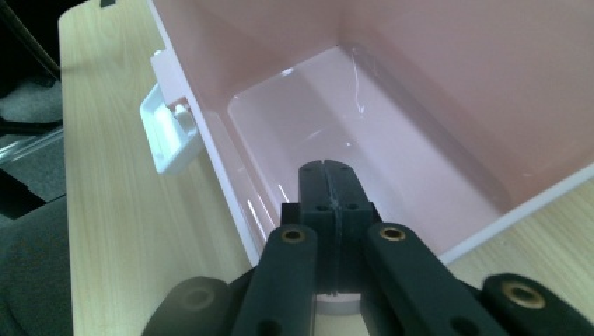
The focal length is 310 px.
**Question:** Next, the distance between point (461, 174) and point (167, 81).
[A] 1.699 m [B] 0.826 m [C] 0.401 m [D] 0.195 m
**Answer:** D

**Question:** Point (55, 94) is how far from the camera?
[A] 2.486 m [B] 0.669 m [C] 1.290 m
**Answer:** C

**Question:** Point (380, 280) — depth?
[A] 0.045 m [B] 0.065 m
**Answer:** B

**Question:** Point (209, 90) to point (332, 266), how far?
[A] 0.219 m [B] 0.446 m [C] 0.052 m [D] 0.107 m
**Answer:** A

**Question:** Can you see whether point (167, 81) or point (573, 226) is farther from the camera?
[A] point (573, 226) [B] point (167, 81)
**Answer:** A

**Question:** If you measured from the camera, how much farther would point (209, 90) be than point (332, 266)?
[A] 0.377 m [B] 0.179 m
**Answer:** B

